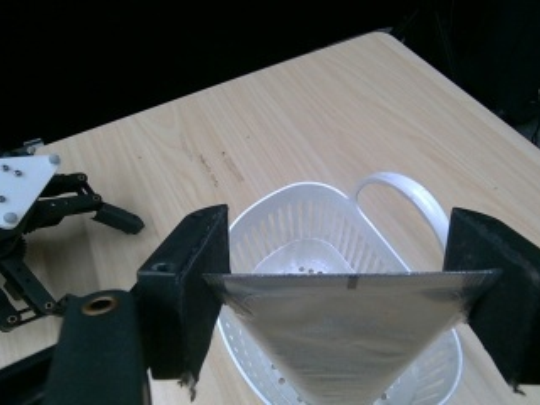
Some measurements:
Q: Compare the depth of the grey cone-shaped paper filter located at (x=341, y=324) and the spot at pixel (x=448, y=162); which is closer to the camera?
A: the grey cone-shaped paper filter located at (x=341, y=324)
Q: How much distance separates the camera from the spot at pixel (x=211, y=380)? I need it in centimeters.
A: 28.5 centimeters
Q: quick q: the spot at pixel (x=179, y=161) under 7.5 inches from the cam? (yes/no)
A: no
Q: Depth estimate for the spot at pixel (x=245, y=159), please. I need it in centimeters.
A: 41.4 centimeters
